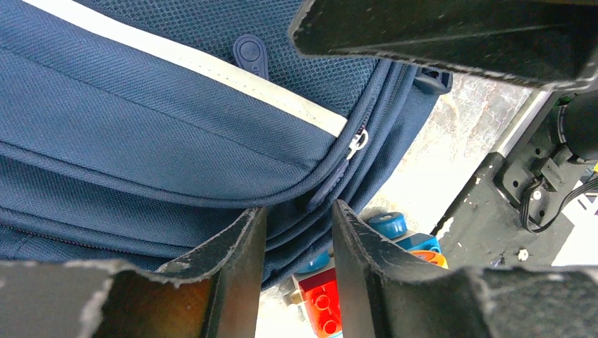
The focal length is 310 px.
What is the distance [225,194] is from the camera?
12.7 centimetres

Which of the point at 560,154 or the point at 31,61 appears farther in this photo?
the point at 560,154

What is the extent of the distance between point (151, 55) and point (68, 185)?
6.2 centimetres

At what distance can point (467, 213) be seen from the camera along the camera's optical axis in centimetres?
26.5

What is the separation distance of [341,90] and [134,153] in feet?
0.292

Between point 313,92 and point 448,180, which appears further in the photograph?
point 448,180

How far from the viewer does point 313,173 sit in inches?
5.52

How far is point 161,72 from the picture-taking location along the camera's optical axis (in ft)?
0.370

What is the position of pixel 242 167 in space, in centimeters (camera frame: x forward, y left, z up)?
(12.9, 2.6, 0.1)

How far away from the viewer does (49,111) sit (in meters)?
0.109

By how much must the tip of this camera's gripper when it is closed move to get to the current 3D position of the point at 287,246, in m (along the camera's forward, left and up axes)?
(0.009, 0.007, -0.021)

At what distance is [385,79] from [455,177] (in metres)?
0.151

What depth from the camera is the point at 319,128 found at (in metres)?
0.135

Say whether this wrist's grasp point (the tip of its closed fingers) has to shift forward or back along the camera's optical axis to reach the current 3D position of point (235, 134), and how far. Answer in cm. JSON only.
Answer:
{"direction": "back", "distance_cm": 2.3}

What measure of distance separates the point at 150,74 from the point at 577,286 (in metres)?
0.127

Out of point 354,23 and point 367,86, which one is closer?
point 354,23

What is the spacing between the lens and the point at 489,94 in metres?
0.277

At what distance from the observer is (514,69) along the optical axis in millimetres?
76

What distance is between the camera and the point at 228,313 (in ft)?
0.210

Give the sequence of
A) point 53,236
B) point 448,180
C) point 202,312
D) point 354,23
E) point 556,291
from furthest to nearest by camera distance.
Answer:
point 448,180 → point 53,236 → point 354,23 → point 202,312 → point 556,291

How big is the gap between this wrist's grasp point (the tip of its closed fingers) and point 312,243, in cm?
2.7

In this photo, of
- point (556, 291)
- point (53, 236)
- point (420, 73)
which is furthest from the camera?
point (420, 73)

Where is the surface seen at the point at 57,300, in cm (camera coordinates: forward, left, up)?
(3.1, 2.6, -1.4)

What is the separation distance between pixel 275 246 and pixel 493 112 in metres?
0.244

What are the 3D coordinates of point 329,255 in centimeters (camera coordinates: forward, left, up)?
(21.4, -1.8, -6.0)

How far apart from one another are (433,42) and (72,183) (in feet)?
0.460

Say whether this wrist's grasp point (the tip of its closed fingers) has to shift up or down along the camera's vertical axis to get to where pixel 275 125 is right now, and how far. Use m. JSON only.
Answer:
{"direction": "up", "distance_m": 0.037}
